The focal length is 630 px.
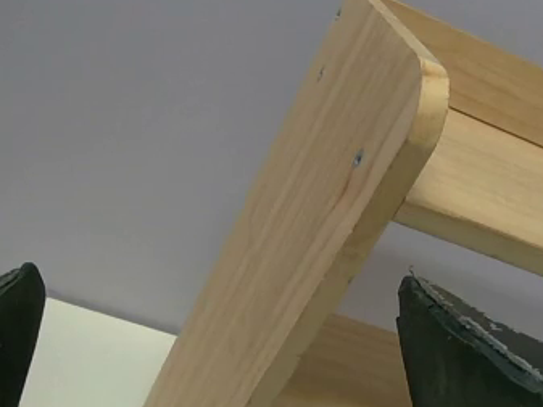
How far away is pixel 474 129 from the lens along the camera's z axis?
45.1cm

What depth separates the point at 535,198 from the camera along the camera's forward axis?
1.216 feet

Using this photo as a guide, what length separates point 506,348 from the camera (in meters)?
0.099

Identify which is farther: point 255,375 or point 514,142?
point 514,142

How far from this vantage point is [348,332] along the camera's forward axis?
56.7 cm

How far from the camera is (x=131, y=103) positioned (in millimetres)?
638

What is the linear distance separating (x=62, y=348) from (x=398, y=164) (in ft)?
1.735

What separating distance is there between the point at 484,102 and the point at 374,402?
0.808ft

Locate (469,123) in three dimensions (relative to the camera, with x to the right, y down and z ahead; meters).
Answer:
(0.141, -0.057, 0.458)

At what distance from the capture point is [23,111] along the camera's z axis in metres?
0.634

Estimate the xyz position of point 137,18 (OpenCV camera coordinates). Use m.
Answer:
(-0.127, -0.176, 0.596)

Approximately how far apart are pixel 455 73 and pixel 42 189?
0.448m

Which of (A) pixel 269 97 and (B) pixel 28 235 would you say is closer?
(A) pixel 269 97

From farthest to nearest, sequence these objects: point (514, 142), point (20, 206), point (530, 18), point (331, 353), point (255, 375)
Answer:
point (20, 206)
point (530, 18)
point (331, 353)
point (514, 142)
point (255, 375)

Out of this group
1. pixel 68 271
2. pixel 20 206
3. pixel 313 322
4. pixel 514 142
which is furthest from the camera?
pixel 68 271

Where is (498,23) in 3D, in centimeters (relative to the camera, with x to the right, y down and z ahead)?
(21.9, -17.5, 62.1)

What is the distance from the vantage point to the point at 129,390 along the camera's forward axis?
2.232 feet

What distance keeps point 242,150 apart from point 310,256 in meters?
0.353

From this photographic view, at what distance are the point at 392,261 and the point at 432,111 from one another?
0.502 meters

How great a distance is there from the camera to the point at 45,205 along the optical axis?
2.263 feet

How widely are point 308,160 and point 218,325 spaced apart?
5.79 inches

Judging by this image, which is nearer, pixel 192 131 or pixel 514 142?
pixel 514 142

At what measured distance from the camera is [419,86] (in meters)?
0.281
